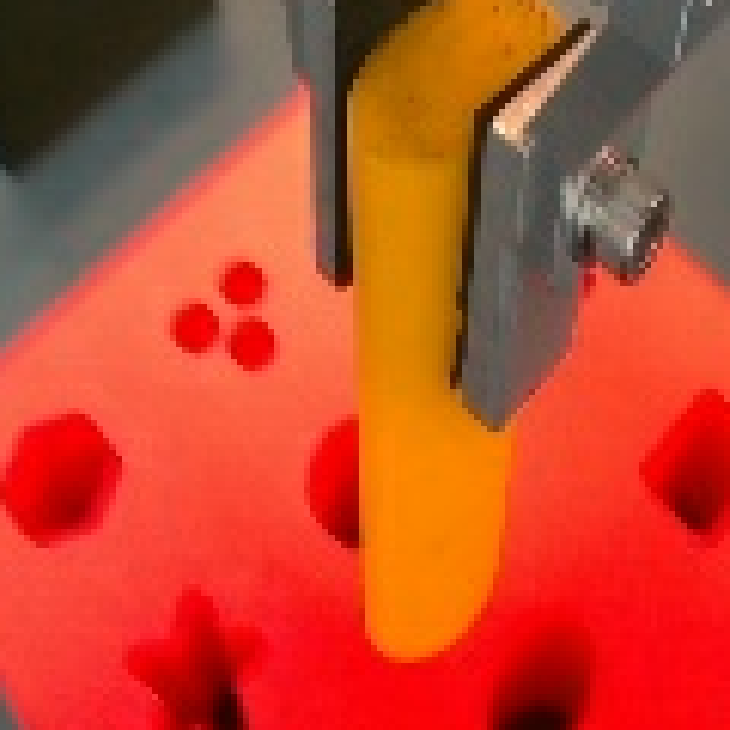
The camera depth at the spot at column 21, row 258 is 40.4 cm.
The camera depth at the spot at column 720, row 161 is 40.4 cm.
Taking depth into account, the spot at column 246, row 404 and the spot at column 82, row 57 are 18.9 cm apart.
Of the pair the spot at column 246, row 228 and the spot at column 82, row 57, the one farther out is the spot at column 82, row 57.
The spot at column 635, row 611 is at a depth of 25.9 cm.
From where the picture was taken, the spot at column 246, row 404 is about 29.8 cm away.
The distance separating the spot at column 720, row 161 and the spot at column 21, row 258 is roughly 29.5 cm.
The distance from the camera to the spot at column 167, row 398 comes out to 30.1 cm.
